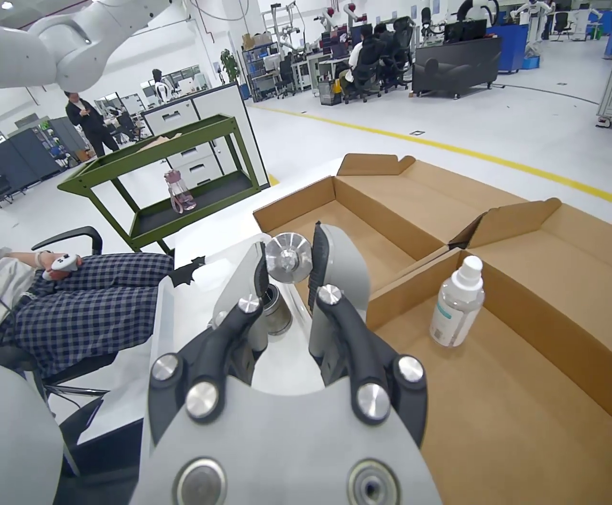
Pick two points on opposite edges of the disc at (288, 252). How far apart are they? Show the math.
True size ≈ 2.8 cm
Endpoints: (288, 232), (290, 283)
Size in pixels = √((290 - 288)² + (283 - 232)²) = 51 px
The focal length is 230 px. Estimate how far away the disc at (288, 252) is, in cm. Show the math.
Distance = focal length × true size / size in pixels = 230 × 2.8 / 51 = 12.6 cm
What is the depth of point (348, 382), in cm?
6.3
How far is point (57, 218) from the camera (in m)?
3.003
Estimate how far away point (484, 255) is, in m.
0.282
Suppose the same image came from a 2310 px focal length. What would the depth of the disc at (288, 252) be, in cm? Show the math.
Distance = focal length × true size / size in pixels = 2310 × 2.8 / 51 = 126.8 cm
